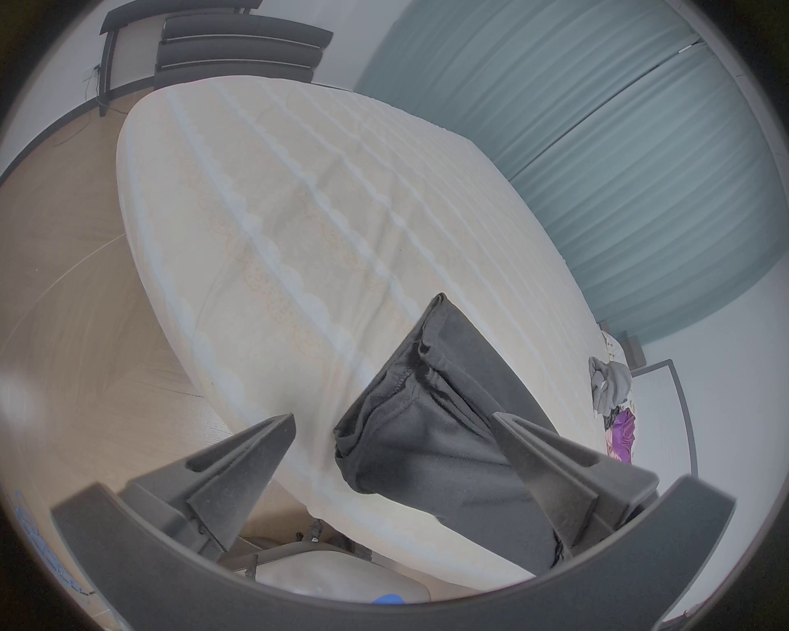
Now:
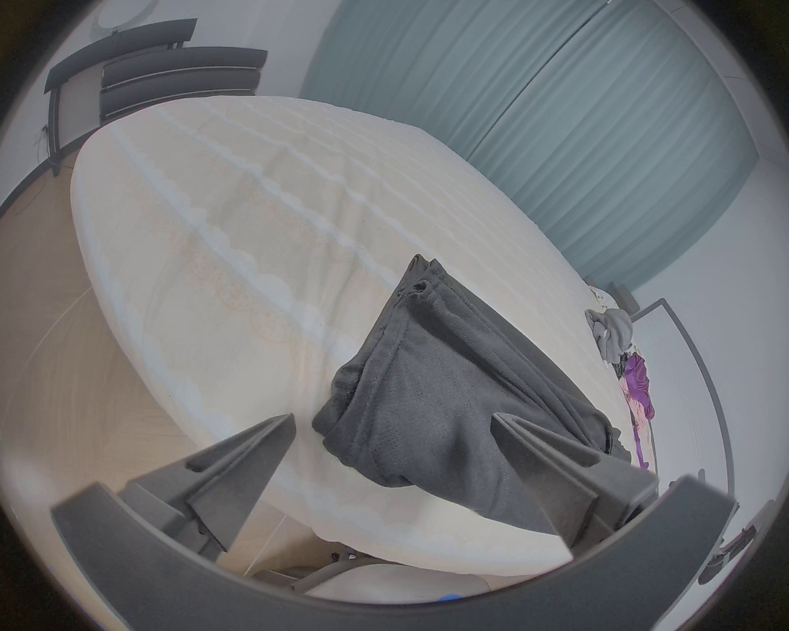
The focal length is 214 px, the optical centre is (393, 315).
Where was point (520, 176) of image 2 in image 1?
[559, 207]
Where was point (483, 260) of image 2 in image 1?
[501, 299]
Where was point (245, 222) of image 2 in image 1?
[296, 237]
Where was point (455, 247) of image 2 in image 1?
[477, 283]
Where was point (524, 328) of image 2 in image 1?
[522, 370]
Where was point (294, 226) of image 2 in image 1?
[339, 248]
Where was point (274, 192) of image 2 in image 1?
[325, 207]
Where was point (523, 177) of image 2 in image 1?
[562, 209]
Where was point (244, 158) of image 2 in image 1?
[299, 163]
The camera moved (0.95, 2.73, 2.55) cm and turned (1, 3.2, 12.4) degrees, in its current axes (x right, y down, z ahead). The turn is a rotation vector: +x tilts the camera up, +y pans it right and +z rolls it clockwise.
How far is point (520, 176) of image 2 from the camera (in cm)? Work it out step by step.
Same point in image 1: (559, 207)
Lens distortion: too large to triangulate
Estimated depth ≈ 116.7 cm
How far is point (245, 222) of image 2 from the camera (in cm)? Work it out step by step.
Same point in image 1: (296, 237)
Lens distortion: too large to triangulate
Estimated depth ≈ 13.0 cm
